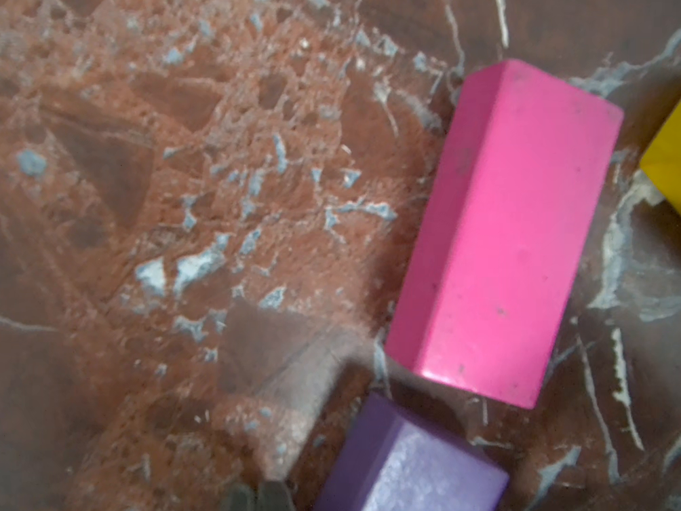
Nearer to camera: the surface at <251, 148>, or the surface at <616, 64>? Answer: the surface at <251, 148>
What's the depth of the surface at <616, 36> in this frame? (Unit: cm) Roughly is fine. Answer: 12 cm
Could you estimate how far the surface at <196, 491> is from the camera? (Unit: cm) Roughly is fine. Answer: 9 cm
